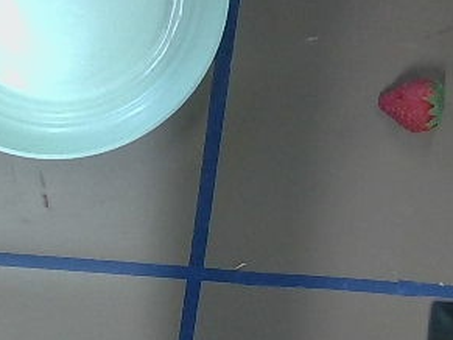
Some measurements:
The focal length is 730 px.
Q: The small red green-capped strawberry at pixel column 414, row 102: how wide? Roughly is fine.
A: 0.04 metres
